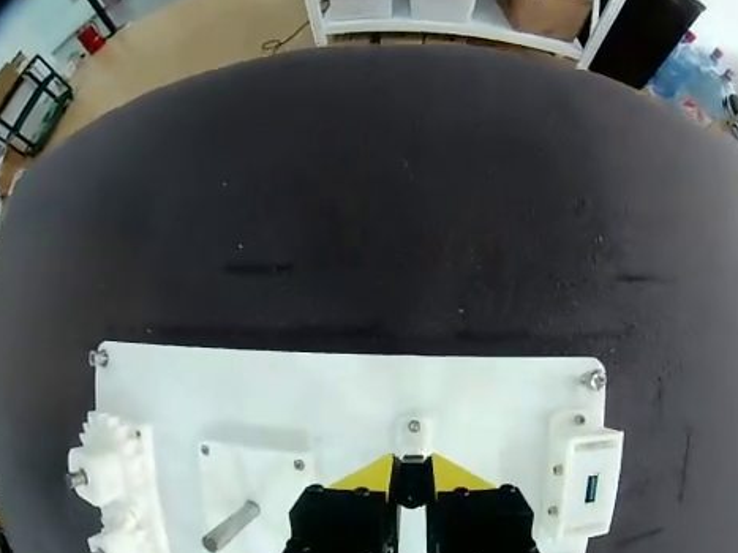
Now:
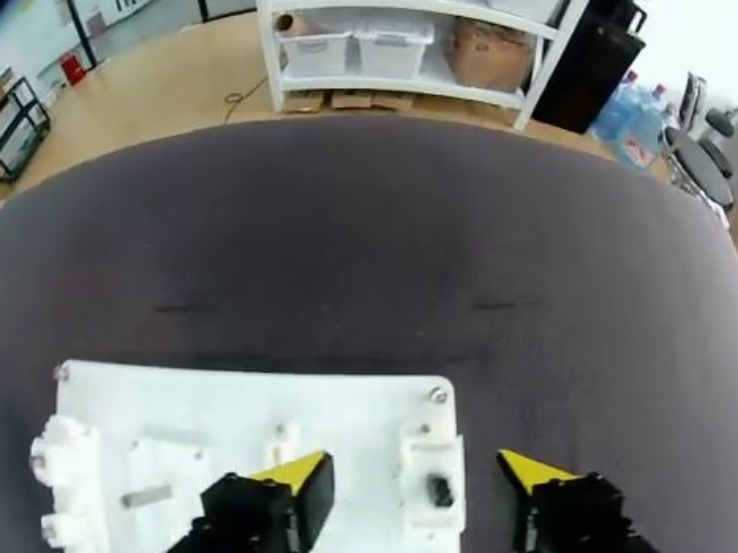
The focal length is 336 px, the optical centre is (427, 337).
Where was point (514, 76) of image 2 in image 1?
[572, 25]
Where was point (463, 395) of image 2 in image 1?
[610, 379]
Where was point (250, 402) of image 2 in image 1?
[368, 391]
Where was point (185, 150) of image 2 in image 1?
[244, 81]
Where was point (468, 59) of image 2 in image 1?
[524, 5]
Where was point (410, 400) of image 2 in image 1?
[561, 386]
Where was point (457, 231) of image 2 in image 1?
[596, 190]
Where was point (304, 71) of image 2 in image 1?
[348, 14]
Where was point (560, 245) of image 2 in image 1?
[685, 218]
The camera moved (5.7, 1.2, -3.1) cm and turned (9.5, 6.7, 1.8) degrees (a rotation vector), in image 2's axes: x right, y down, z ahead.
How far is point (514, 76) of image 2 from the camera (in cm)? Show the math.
In image 1: (572, 25)
Lens distortion: too large to triangulate
Depth ≈ 101.0 cm
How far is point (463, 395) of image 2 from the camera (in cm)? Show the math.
In image 1: (610, 379)
Lens distortion: too large to triangulate
Depth ≈ 19.3 cm
